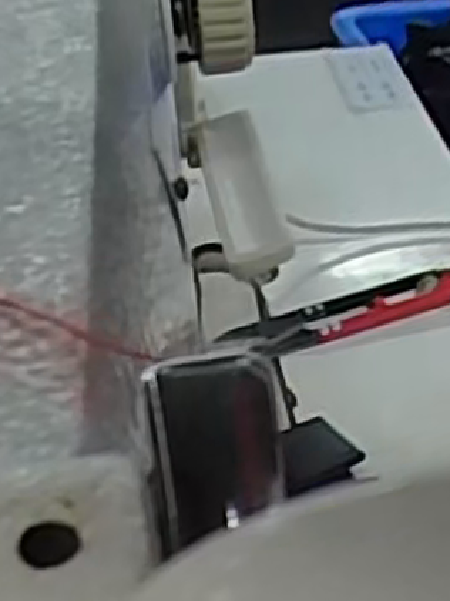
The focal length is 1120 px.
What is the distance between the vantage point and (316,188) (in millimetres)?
633

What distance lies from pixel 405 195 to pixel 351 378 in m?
0.25

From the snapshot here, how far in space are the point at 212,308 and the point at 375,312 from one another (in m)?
0.07

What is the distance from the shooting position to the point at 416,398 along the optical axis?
0.41m

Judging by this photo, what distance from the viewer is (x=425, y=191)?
0.66 m

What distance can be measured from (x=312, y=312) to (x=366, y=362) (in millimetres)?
38

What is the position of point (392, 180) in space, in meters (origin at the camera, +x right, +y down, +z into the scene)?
(0.097, -0.068, 0.651)

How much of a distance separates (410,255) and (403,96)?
175mm

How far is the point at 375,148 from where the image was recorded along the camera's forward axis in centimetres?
63.5

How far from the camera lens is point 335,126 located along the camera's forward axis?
0.63m

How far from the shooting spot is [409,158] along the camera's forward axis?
64.7 centimetres

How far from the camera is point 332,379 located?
42.8 cm

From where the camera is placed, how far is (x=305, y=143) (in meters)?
0.63

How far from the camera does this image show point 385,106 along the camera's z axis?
2.080ft

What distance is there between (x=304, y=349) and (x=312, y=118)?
0.749 ft

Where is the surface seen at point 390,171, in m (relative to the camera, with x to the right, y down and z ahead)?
(0.095, -0.073, 0.647)

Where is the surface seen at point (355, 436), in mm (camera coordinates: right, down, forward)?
(46, 48, 393)
